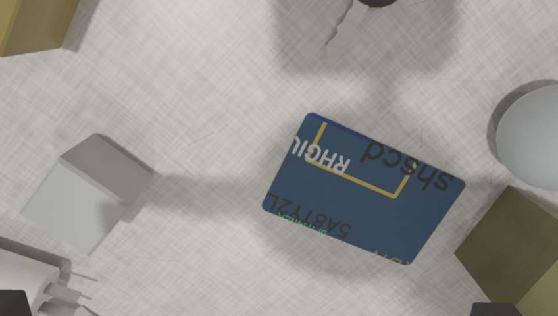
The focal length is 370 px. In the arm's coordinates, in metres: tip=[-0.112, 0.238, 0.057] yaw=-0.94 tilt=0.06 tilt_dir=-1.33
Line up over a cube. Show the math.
Cube: pixel (516, 254)
Where the gripper would land: (257, 170)
Error right in the image ≈ 0.113 m
Error up in the image ≈ -0.027 m
Image right, in the arm's axes = (cos(yaw), sin(yaw)) = (cos(-0.94), sin(-0.94)) = (0.590, -0.808)
Image up, in the arm's axes = (-sin(yaw), cos(yaw)) = (0.808, 0.590)
Move = error right × image right + error up × image up = 0.113 × (0.590, -0.808) + (-0.027) × (0.808, 0.590) = (0.045, -0.107) m
New position = tip + move = (-0.112, 0.238) + (0.045, -0.107) = (-0.067, 0.131) m
Distance to move = √(0.045² + (-0.107)²) = 0.116 m
Lined up already (within 0.02 m)? 0.116 ≥ 0.02, so no
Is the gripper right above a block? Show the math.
Block: pixel (86, 193)
Where the gripper would land: (257, 170)
Error right in the image ≈ -0.064 m
Error up in the image ≈ 0.004 m
Image right, in the arm's axes = (cos(yaw), sin(yaw)) = (cos(-0.94), sin(-0.94)) = (0.590, -0.808)
Image up, in the arm's axes = (-sin(yaw), cos(yaw)) = (0.808, 0.590)
Move = error right × image right + error up × image up = -0.064 × (0.590, -0.808) + 0.004 × (0.808, 0.590) = (-0.035, 0.054) m
New position = tip + move = (-0.112, 0.238) + (-0.035, 0.054) = (-0.147, 0.292) m
Distance to move = √((-0.035)² + 0.054²) = 0.064 m
Lined up (within 0.02 m)? 0.064 ≥ 0.02, so no
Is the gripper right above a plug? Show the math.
Plug: pixel (35, 283)
Where the gripper would land: (257, 170)
Error right in the image ≈ -0.102 m
Error up in the image ≈ -0.048 m
Image right, in the arm's axes = (cos(yaw), sin(yaw)) = (cos(-0.94), sin(-0.94)) = (0.590, -0.808)
Image up, in the arm's axes = (-sin(yaw), cos(yaw)) = (0.808, 0.590)
Move = error right × image right + error up × image up = -0.102 × (0.590, -0.808) + (-0.048) × (0.808, 0.590) = (-0.099, 0.054) m
New position = tip + move = (-0.112, 0.238) + (-0.099, 0.054) = (-0.211, 0.292) m
Distance to move = √((-0.099)² + 0.054²) = 0.113 m
Lined up (within 0.02 m)? 0.113 ≥ 0.02, so no
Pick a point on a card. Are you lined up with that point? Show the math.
Card: pixel (360, 191)
Where the gripper would land: (257, 170)
Error right in the image ≈ 0.050 m
Error up in the image ≈ -0.010 m
Image right, in the arm's axes = (cos(yaw), sin(yaw)) = (cos(-0.94), sin(-0.94)) = (0.590, -0.808)
Image up, in the arm's axes = (-sin(yaw), cos(yaw)) = (0.808, 0.590)
Move = error right × image right + error up × image up = 0.050 × (0.590, -0.808) + (-0.010) × (0.808, 0.590) = (0.021, -0.046) m
New position = tip + move = (-0.112, 0.238) + (0.021, -0.046) = (-0.091, 0.192) m
Distance to move = √(0.021² + (-0.046)²) = 0.051 m
Lined up (within 0.02 m)? 0.051 ≥ 0.02, so no
